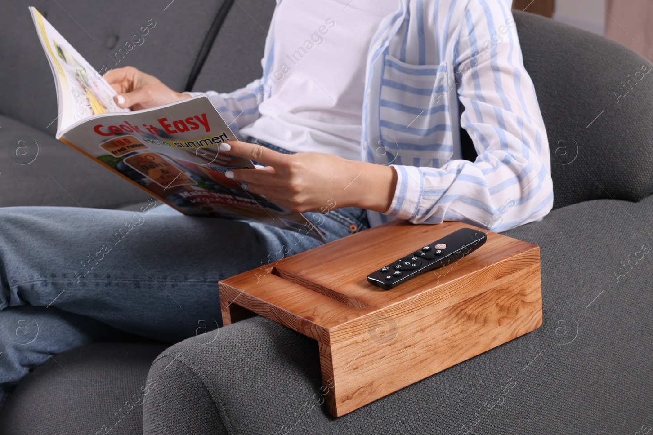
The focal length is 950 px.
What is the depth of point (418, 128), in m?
1.195
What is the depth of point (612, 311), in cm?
102.3
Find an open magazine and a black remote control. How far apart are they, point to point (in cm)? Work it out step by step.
Open magazine: at (156, 142), depth ≈ 100.1 cm
Black remote control: at (428, 258), depth ≈ 93.3 cm
Offset across the image ≈ 30.3 cm
Depth offset = 100.1 − 93.3 = 6.8 cm
Distance = √(offset across the image² + depth offset²) = √(30.3² + 6.8²) = 31.1 cm
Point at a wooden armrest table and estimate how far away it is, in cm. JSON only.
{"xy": [394, 316], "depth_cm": 87.6}
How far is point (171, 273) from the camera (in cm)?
112.5
